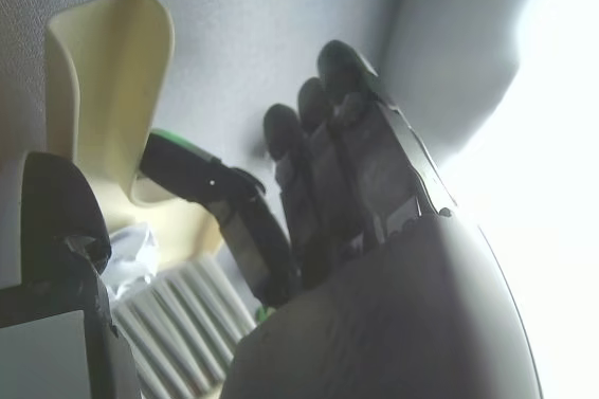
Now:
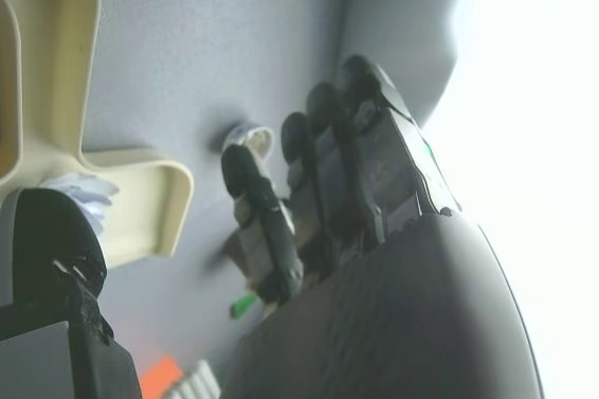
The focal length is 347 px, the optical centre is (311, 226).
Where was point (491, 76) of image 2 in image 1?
[553, 85]
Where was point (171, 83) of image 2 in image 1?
[223, 87]
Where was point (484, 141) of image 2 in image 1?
[538, 152]
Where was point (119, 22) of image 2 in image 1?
[177, 25]
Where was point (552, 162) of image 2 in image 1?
out of view
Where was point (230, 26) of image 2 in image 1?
[284, 29]
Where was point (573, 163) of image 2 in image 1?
out of view
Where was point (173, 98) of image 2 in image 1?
[223, 104]
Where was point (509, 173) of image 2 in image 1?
[562, 186]
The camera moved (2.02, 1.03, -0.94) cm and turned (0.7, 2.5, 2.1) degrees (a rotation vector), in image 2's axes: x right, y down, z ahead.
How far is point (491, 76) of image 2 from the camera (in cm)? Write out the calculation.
In image 1: (553, 85)
Lens distortion: small
Without the rotation = (553, 85) rotated by (-0.7, -2.5, -2.1) degrees = (525, 86)
Shift in x = 525 - 491 = 34 px
Pixels from centre = 525 - 311 = 214 px
Depth = (focal length * move right - pixels from centre * move ahead) / shift = (347 * 2.02 - 214 * (-0.94)) / 34 = (700.94 - (-201.16)) / 34 = 902.1 / 34 = 26.5 cm
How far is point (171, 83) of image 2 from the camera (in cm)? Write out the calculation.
In image 1: (223, 87)
Lens distortion: small
Without the rotation = (223, 87) rotated by (-0.7, -2.5, -2.1) degrees = (202, 94)
Shift in x = 202 - 171 = 31 px
Pixels from centre = 202 - 311 = -109 px
Depth = (focal length * move right - pixels from centre * move ahead) / shift = (347 * 2.02 - (-109) * (-0.94)) / 31 = (700.94 - 102.46) / 31 = 598.48 / 31 = 19.3 cm
